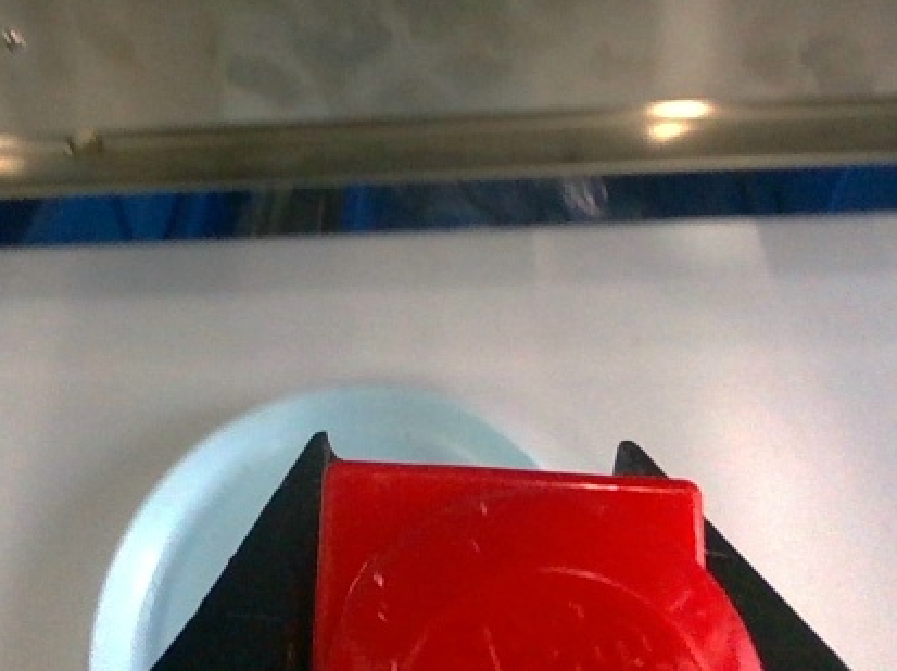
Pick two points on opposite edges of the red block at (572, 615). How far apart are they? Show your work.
True span ~ 3.2 cm
Edge pixels: (316, 615), (737, 615)
Span in the image = 737 - 316 = 421 px
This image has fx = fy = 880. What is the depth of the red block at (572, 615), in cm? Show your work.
Depth = focal length * true span / span in the image = 880 * 3.2 / 421 = 6.7 cm
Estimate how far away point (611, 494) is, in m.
0.07
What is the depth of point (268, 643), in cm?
6.4
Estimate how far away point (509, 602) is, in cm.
6.5
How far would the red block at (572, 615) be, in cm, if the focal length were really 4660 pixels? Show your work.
Depth = focal length * true span / span in the image = 4660 * 3.2 / 421 = 35.4 cm
